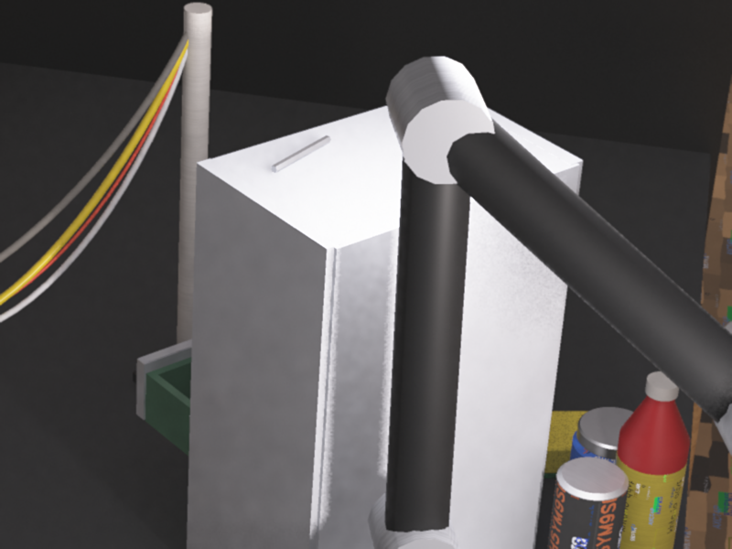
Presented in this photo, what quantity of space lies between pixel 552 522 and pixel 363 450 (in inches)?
10.04

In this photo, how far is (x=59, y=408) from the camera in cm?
226.6

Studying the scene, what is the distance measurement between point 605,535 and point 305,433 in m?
0.339

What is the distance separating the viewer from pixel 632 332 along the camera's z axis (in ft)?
5.042

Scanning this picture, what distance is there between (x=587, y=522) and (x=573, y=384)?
389 mm

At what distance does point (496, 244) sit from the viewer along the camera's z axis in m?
1.857

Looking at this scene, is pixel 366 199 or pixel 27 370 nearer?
pixel 366 199

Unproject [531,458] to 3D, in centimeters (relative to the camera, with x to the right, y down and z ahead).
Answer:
(15.2, 17.0, 202.3)

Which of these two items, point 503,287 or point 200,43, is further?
point 200,43

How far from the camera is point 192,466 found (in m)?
1.990

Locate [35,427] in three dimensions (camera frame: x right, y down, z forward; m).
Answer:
(-0.337, 0.156, 2.233)

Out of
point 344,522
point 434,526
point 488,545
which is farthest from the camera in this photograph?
point 488,545

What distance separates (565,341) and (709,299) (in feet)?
6.273

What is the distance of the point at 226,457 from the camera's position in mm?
1939

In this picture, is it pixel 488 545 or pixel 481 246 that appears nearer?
pixel 481 246

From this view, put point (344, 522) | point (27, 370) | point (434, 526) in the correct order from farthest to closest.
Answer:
point (27, 370)
point (344, 522)
point (434, 526)

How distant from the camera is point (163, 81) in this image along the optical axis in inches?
82.73

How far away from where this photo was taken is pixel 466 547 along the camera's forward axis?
2017mm

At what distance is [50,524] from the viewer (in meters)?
2.094

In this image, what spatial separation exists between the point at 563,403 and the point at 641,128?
65.3 centimetres

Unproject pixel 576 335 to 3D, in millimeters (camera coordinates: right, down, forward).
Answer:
(236, 68, 2457)

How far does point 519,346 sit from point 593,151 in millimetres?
964

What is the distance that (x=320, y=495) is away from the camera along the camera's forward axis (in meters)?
1.849
